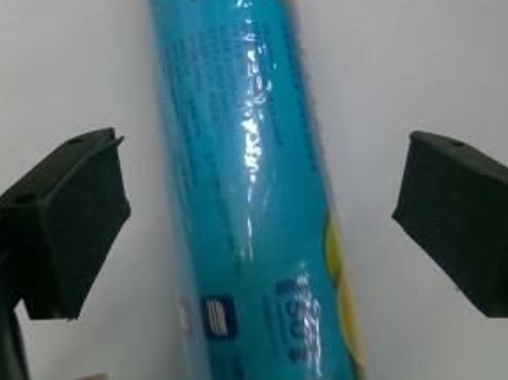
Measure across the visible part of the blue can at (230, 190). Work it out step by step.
True size ≈ 5.0 cm
Opposite edges: (170, 197), (325, 180)
Size in the image = √((325 − 170)² + (197 − 180)²) = 156 px
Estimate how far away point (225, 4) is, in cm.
12.4
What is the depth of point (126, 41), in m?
0.180
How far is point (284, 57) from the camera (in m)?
0.126
